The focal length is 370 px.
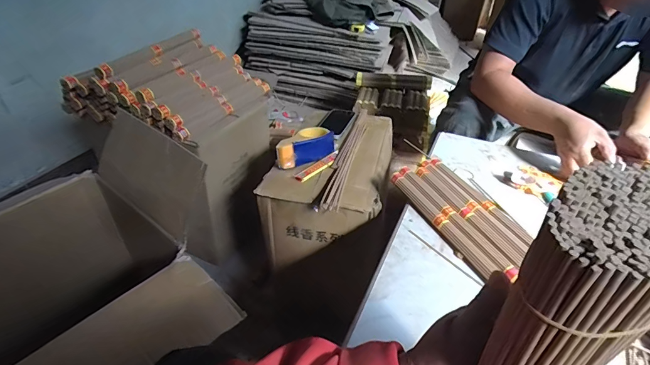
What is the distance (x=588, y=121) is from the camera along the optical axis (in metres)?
0.735

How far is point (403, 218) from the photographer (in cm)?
67.7

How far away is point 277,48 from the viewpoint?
1953 mm

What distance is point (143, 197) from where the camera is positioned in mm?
688

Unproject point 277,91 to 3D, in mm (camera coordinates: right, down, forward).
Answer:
(-251, -485, 1938)

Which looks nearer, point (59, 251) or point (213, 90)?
point (59, 251)

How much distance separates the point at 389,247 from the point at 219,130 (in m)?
0.550

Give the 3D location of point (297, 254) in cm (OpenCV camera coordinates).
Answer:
(-6.6, 17.4, 88.6)

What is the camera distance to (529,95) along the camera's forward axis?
84.8 cm

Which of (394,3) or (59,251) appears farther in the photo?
(394,3)

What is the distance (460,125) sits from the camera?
3.199ft

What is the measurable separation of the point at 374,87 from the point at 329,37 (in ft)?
1.422

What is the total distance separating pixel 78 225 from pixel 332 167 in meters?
0.562

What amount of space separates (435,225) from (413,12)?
169.4 centimetres

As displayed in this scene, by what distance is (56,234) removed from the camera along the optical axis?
2.488 feet

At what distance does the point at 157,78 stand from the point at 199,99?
0.108 m

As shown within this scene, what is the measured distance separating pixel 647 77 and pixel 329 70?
1.295m

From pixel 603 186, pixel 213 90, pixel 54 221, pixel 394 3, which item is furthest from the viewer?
pixel 394 3

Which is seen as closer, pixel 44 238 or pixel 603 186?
pixel 603 186

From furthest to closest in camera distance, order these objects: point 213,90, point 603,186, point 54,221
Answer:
1. point 213,90
2. point 54,221
3. point 603,186

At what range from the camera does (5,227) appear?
2.298ft

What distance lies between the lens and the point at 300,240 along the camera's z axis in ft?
2.806

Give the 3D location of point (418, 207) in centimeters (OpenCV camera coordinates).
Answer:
(17.6, 4.8, 69.0)
